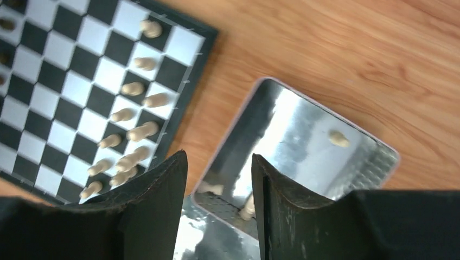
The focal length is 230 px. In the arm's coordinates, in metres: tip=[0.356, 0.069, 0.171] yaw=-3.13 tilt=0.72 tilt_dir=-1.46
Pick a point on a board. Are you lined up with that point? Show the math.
Board: at (75, 41)
Spot straight below the gripper: (232, 128)
Offset right in the picture ≈ -0.196 m
Offset up in the picture ≈ 0.103 m
Picture right, in the arm's axes = (cos(yaw), sin(yaw)) = (cos(-3.13), sin(-3.13)) = (-1.000, -0.012)
Picture up, in the arm's axes = (-sin(yaw), cos(yaw)) = (0.012, -1.000)
Move = offset right × picture right + offset up × picture up = -0.196 × (-1.000, -0.012) + 0.103 × (0.012, -1.000) = (0.197, -0.101) m
New position = tip + move = (0.356, 0.069) + (0.197, -0.101) = (0.553, -0.032) m
Distance to move = √(0.197² + (-0.101)²) = 0.221 m
Lined up (within 0.02 m)? 0.221 ≥ 0.02, so no
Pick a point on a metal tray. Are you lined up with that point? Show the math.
Metal tray: at (285, 125)
Spot straight below the gripper: (232, 128)
Offset right in the picture ≈ 0.063 m
Offset up in the picture ≈ -0.002 m
Picture right, in the arm's axes = (cos(yaw), sin(yaw)) = (cos(-3.13), sin(-3.13)) = (-1.000, -0.012)
Picture up, in the arm's axes = (-sin(yaw), cos(yaw)) = (0.012, -1.000)
Move = offset right × picture right + offset up × picture up = 0.063 × (-1.000, -0.012) + (-0.002) × (0.012, -1.000) = (-0.063, 0.001) m
New position = tip + move = (0.356, 0.069) + (-0.063, 0.001) = (0.293, 0.070) m
Distance to move = √((-0.063)² + 0.001²) = 0.063 m
Lined up (within 0.02 m)? 0.063 ≥ 0.02, so no
